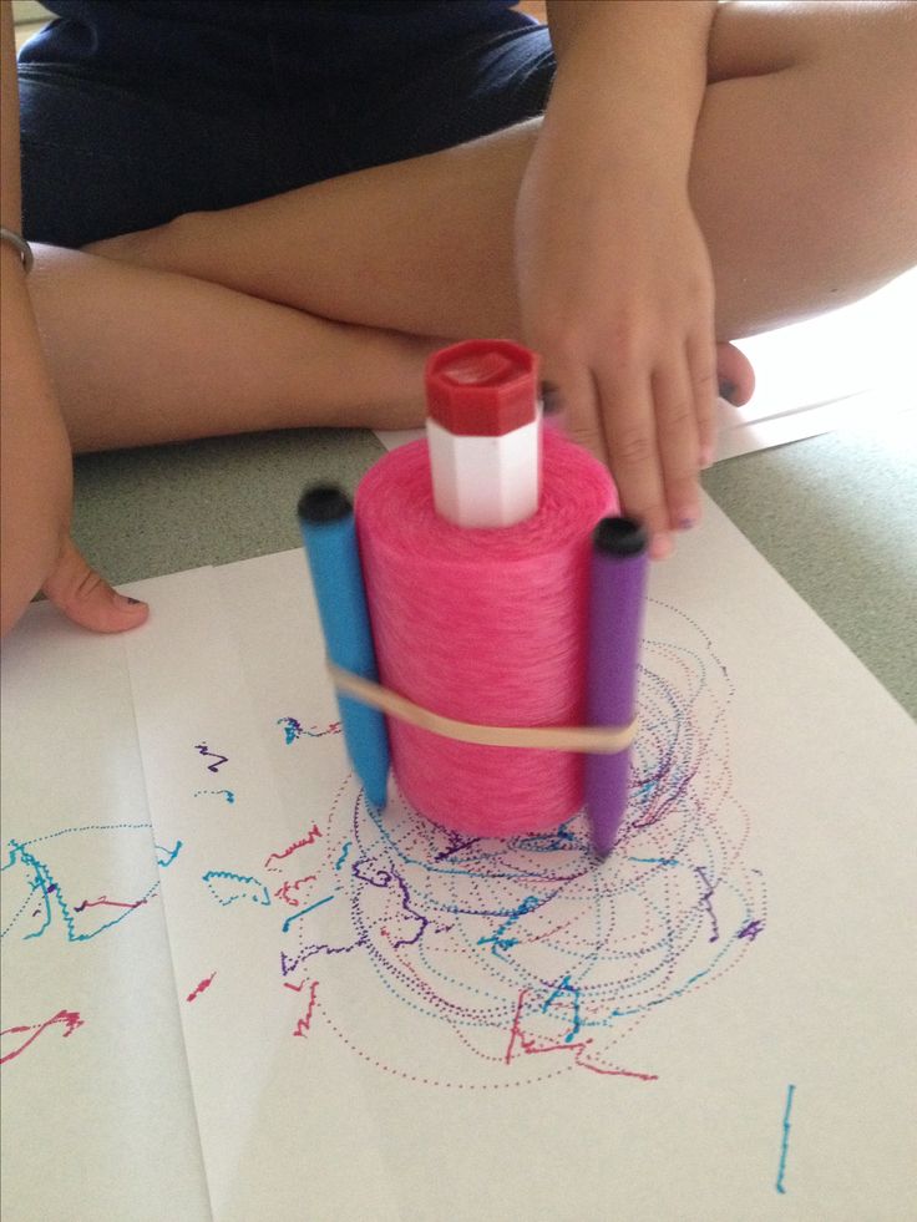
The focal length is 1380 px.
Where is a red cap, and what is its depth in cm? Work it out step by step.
Location: (481, 388)
Opposite edges: (426, 394), (535, 381)
Apparent size = sqrt((535 - 426)^2 + (394 - 381)^2) = 110 px
True size: about 2.6 cm
Distance from the camera = focal length * true size / apparent size = 1380 * 2.6 / 110 = 32.6 cm
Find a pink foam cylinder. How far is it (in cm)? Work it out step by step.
Location: (482, 635)
Opposite edges: (422, 441), (494, 833)
Apparent size = sqrt((494 - 422)^2 + (833 - 441)^2) = 399 px
True size: about 10.4 cm
Distance from the camera = focal length * true size / apparent size = 1380 * 10.4 / 399 = 36.0 cm
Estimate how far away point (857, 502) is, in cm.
53.7
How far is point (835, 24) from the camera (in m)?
0.510
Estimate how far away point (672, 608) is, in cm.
48.8
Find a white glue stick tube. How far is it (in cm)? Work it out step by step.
Location: (484, 432)
Opposite edges: (481, 340), (489, 527)
Apparent size = sqrt((489 - 481)^2 + (527 - 340)^2) = 187 px
True size: about 4.5 cm
Distance from the camera = focal length * true size / apparent size = 1380 * 4.5 / 187 = 33.2 cm
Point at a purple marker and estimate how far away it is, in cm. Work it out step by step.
Location: (613, 665)
Opposite edges: (603, 857), (621, 518)
Apparent size = sqrt((621 - 603)^2 + (857 - 518)^2) = 339 px
True size: about 8.6 cm
Distance from the camera = focal length * true size / apparent size = 1380 * 8.6 / 339 = 35.0 cm
